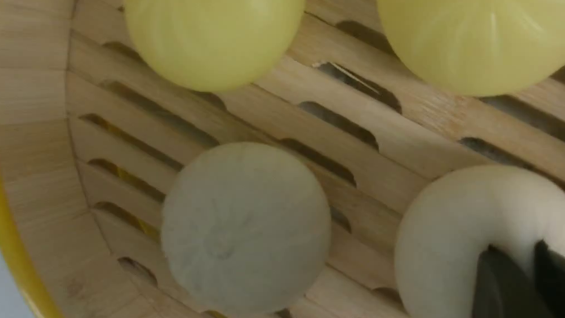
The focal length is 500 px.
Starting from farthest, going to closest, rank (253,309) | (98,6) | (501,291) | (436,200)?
(98,6)
(253,309)
(436,200)
(501,291)

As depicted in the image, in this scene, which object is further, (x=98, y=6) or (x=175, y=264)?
(x=98, y=6)

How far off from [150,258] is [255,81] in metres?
0.079

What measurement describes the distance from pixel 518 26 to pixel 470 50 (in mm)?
11

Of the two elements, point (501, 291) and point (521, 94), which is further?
point (521, 94)

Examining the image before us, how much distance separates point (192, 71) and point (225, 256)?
0.173 feet

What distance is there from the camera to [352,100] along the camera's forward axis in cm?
15.7

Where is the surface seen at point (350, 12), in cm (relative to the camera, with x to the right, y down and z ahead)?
(2.1, -4.5, 15.3)

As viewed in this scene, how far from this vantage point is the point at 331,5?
155 mm

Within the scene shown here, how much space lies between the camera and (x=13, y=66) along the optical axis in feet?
0.566

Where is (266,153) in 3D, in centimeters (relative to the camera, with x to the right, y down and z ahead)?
(-0.4, -0.2, 14.6)

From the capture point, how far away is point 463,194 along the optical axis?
0.391ft

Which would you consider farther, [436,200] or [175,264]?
[175,264]

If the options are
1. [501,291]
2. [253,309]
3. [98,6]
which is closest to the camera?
[501,291]

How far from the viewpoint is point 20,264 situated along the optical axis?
16.1cm

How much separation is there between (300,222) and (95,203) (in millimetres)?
95

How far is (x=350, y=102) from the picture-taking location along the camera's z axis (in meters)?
0.157

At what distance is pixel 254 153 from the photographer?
0.145 meters

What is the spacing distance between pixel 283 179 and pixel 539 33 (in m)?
0.073

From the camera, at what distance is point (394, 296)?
16.1 centimetres

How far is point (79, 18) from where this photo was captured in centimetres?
18.9

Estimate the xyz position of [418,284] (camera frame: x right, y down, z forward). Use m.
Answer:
(0.033, 0.031, 0.122)

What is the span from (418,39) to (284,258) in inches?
2.63
